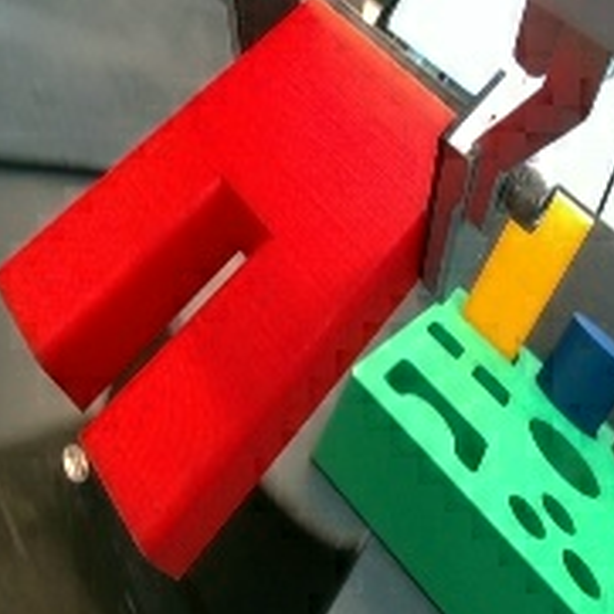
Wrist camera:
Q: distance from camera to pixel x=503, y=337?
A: ~41.1 centimetres.
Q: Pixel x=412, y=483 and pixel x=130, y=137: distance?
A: ~28.3 centimetres.
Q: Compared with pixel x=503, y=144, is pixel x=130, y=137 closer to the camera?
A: No.
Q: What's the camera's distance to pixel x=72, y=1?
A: ~37.8 centimetres.
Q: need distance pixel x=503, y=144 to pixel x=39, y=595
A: ~17.8 centimetres.
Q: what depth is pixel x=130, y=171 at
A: ~13.4 centimetres.
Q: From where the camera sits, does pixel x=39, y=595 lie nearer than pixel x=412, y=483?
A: Yes.
